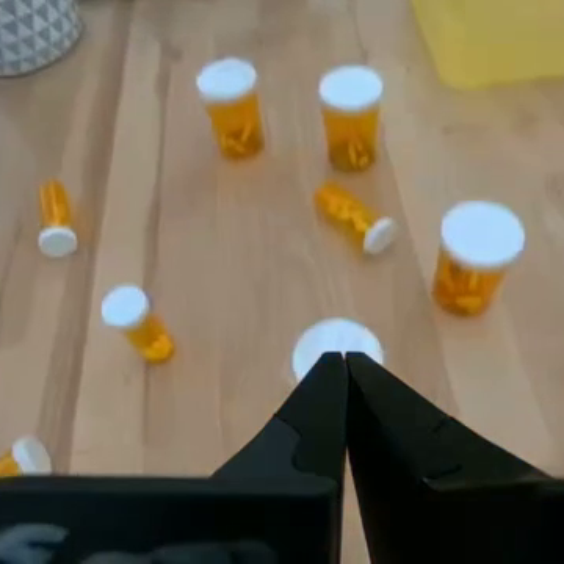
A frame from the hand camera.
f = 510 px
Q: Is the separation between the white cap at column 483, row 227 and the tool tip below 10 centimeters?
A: No.
